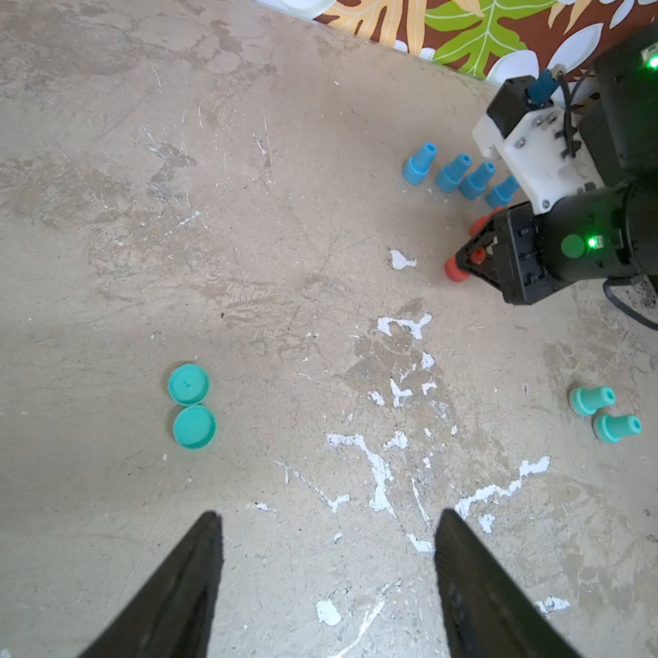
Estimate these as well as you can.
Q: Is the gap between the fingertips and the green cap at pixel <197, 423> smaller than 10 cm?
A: no
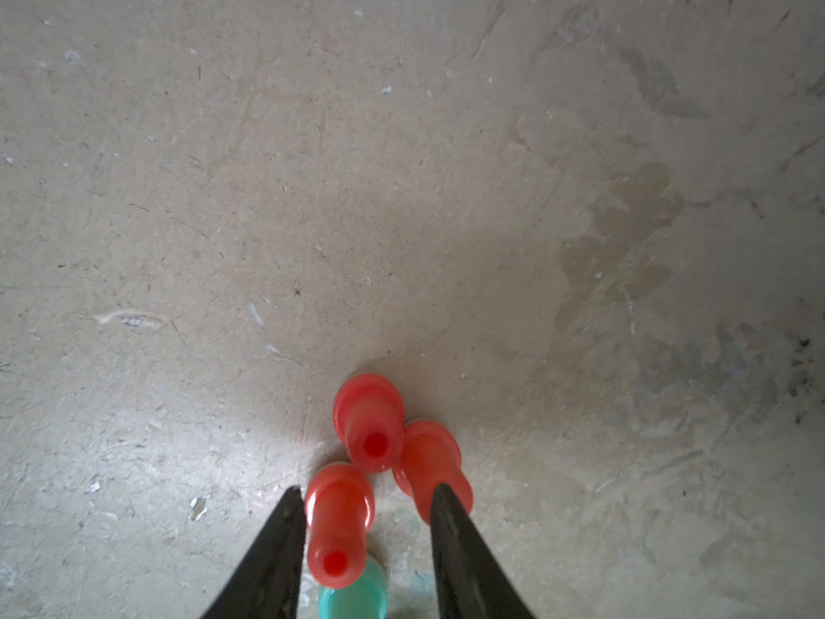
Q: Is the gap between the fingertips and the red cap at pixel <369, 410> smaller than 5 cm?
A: yes
